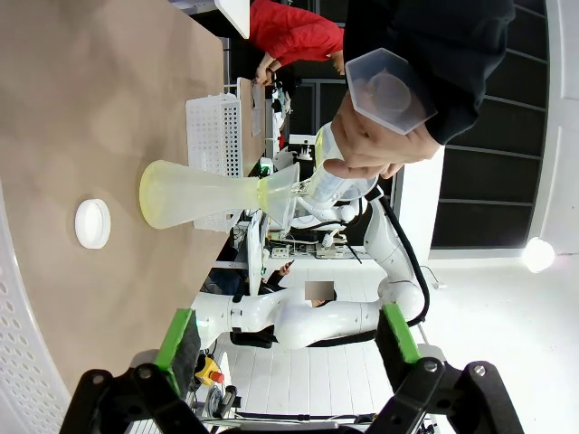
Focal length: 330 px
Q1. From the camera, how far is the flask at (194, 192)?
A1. roughly 431 millimeters

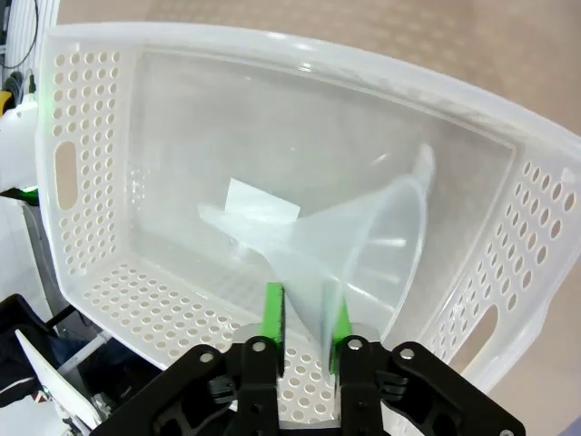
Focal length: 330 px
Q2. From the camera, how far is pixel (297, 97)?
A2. roughly 183 millimeters

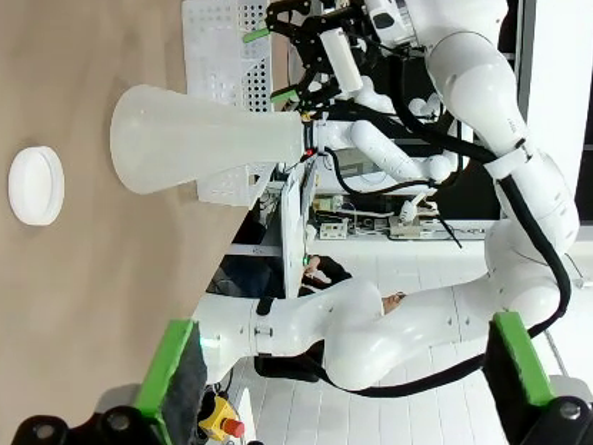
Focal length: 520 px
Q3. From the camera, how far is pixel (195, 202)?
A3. roughly 688 millimeters

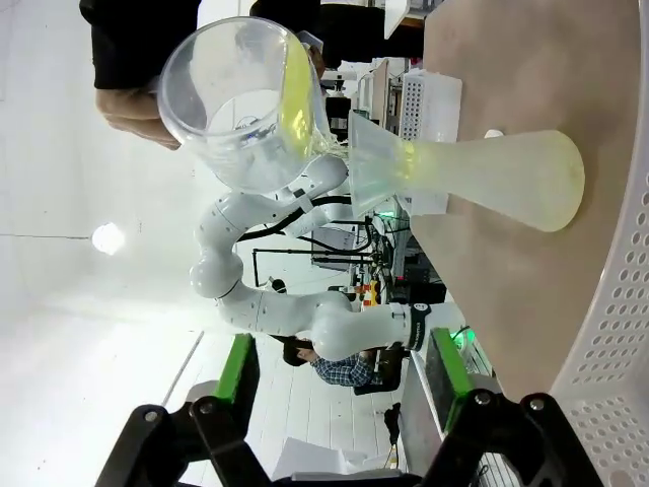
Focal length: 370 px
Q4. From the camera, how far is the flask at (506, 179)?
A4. roughly 298 millimeters

